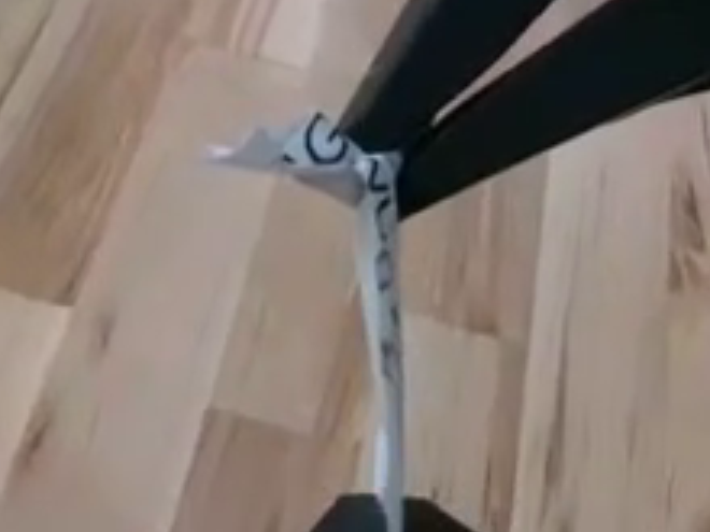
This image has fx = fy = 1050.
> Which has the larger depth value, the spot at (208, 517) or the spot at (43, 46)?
The spot at (43, 46).
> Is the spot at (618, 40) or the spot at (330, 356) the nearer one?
The spot at (618, 40).
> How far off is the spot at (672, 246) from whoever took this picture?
0.360 m.
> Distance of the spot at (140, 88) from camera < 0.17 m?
No.
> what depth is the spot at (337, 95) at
0.365 m.
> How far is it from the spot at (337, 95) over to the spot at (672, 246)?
0.124 m.
